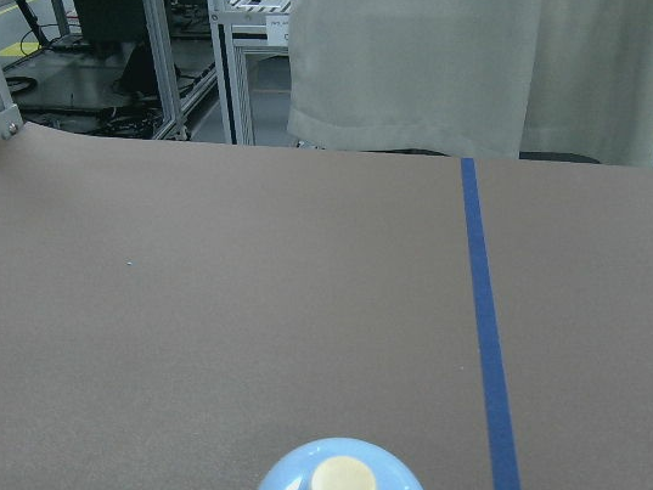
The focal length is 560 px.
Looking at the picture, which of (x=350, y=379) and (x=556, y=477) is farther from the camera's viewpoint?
(x=350, y=379)

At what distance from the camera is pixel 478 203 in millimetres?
396

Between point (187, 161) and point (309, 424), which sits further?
point (187, 161)

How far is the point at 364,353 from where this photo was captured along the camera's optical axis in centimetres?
28.1

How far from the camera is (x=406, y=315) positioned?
0.995ft

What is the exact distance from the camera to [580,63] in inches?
36.94

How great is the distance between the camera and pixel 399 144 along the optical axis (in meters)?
1.059

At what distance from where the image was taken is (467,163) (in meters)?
0.444

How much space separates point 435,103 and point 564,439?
83.9 centimetres

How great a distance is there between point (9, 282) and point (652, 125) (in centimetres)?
91.7

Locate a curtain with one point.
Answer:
(476, 50)

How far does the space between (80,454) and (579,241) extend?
0.993ft

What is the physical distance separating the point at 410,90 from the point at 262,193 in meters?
0.664

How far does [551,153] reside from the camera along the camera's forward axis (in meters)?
1.054

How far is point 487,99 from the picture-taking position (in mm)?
952

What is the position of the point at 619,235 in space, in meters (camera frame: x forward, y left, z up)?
(0.360, -0.185, 0.006)

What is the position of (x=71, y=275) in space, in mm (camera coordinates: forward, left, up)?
(338, 154, -18)

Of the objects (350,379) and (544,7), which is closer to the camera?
(350,379)
